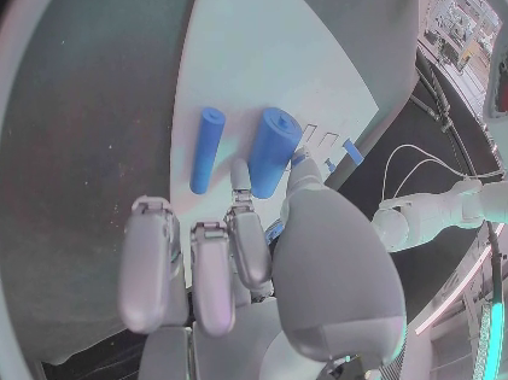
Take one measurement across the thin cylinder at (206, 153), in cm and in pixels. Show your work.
True size ≈ 5.1 cm
Endpoints: (199, 194), (214, 109)
Apparent size = √((214 − 199)² + (194 − 109)²) = 86 px
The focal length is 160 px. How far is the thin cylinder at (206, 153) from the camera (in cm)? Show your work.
Depth = focal length × true size ÷ apparent size = 160 × 5.1 ÷ 86 = 9.5 cm
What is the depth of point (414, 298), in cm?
79.0
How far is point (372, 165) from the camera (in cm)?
70.2
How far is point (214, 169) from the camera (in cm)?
12.7
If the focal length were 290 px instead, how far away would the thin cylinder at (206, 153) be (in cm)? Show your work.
Depth = focal length × true size ÷ apparent size = 290 × 5.1 ÷ 86 = 17.2 cm
